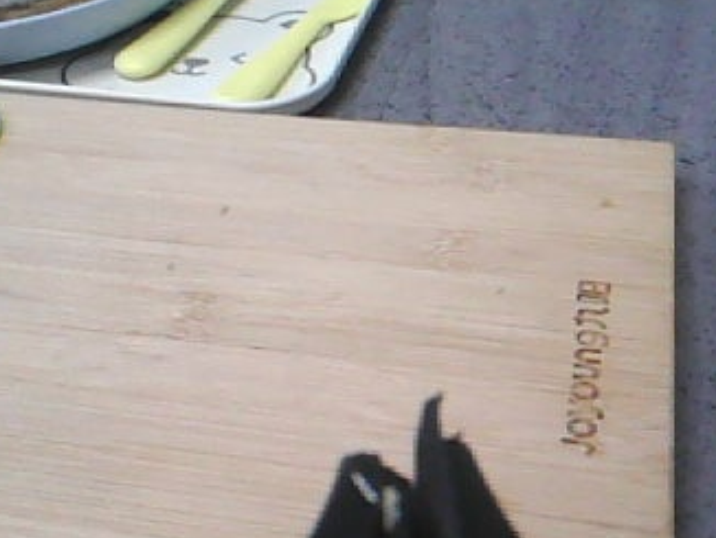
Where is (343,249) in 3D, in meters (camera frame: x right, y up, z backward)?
(-0.005, 0.006, -0.352)

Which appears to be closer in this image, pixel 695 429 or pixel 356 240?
pixel 695 429

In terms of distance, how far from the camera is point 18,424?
0.301 meters

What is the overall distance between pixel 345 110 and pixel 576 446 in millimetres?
214

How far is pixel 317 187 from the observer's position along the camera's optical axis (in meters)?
0.381

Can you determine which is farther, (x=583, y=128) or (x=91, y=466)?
(x=583, y=128)

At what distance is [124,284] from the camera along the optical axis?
34.5 cm

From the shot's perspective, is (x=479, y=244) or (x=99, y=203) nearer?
(x=479, y=244)

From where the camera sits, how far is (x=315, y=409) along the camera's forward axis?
298 mm

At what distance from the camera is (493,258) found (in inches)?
13.57

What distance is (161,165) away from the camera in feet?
1.306

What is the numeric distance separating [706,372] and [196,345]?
15.2cm

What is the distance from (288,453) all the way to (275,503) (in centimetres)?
1.6

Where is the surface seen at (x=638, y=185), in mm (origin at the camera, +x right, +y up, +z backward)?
(97, 29, -371)

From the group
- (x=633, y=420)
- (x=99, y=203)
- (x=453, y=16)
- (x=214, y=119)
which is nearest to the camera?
(x=633, y=420)

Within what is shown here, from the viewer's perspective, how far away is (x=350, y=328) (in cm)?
32.3

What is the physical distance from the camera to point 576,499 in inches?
10.59

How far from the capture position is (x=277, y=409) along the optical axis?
11.75 inches

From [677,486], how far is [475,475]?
7.99 inches

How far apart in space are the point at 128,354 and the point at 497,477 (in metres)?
0.115

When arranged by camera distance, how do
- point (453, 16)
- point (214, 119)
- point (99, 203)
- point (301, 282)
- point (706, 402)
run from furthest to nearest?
point (453, 16)
point (214, 119)
point (99, 203)
point (301, 282)
point (706, 402)

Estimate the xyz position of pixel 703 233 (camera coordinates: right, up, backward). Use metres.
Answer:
(0.121, 0.012, -0.375)
